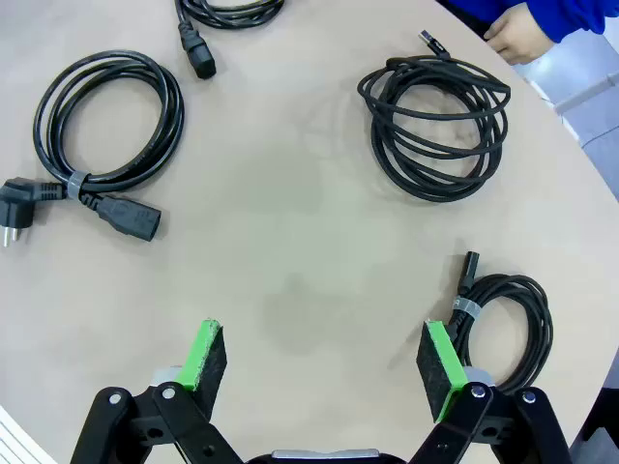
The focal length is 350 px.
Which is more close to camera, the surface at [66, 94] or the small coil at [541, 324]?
The surface at [66, 94] is nearer the lens.
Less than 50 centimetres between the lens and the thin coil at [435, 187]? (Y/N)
Y.
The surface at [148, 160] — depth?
23.1 centimetres, roughly.
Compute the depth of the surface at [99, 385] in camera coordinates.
21.7 centimetres or so.
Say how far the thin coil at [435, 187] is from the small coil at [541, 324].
I get 16.5 centimetres.
